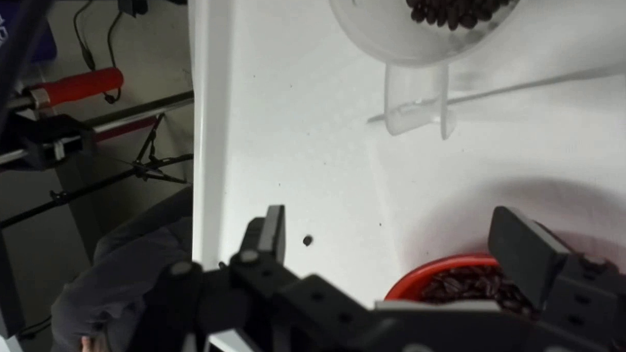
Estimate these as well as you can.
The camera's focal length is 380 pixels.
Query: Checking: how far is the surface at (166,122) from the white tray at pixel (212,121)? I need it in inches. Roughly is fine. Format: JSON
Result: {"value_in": 55}
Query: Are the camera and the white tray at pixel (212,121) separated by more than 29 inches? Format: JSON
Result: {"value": false}
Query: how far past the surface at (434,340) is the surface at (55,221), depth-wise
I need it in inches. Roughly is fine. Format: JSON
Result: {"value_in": 77}
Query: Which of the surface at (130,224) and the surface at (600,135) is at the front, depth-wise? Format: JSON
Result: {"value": "surface at (600,135)"}
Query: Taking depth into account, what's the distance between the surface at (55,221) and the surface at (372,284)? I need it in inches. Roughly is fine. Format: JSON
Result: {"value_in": 89}
